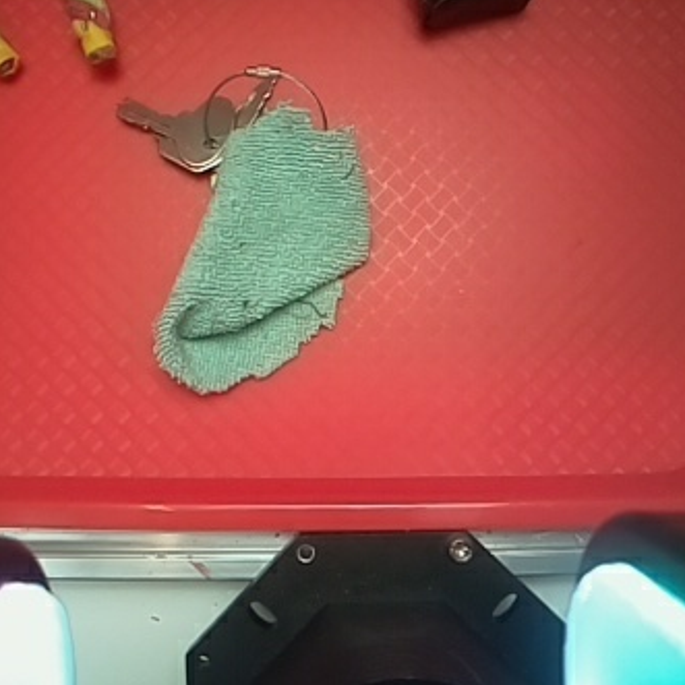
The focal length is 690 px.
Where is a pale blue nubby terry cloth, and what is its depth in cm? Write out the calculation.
Pixel: (270, 253)
Edge pixels: (224, 392), (322, 131)
Size in pixels = sqrt((322 - 224)**2 + (392 - 131)**2) = 279 px
True size ~ 12.2 cm
Distance from the camera = focal length * true size / size in pixels = 690 * 12.2 / 279 = 30.2 cm
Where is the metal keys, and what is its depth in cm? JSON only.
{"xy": [195, 123], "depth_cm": 30.4}
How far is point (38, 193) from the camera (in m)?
0.30
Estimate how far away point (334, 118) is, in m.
0.30
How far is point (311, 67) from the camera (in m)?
0.31
